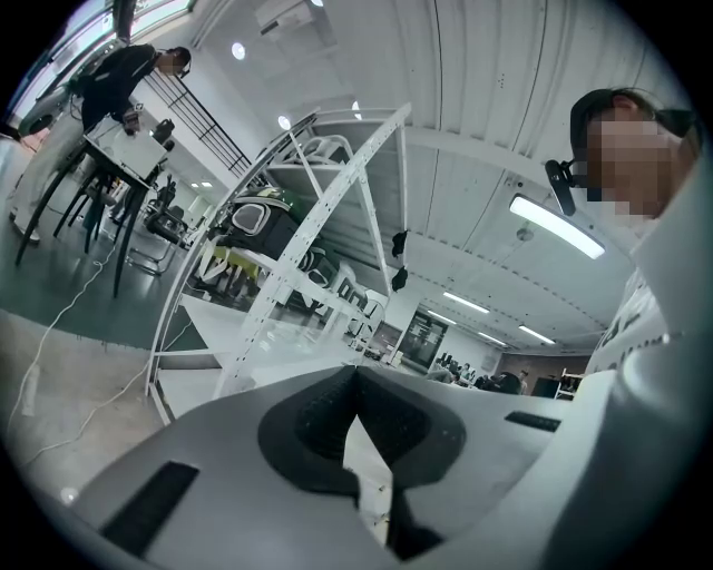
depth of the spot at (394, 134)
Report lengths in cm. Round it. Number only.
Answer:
64
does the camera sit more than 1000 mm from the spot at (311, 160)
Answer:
No.
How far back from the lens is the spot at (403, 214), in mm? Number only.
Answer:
1192
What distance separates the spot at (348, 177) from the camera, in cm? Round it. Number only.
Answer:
46
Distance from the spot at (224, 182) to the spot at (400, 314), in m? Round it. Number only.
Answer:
7.42
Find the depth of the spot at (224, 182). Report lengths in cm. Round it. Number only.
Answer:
425
